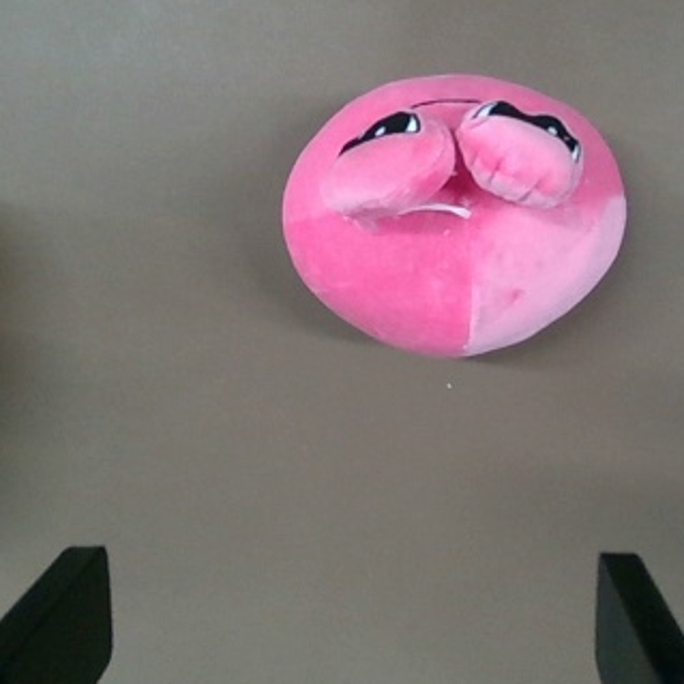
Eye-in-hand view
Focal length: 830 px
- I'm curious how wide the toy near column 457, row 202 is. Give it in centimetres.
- ~18.2 cm
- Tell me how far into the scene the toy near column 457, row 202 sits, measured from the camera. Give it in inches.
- ~15.4 in
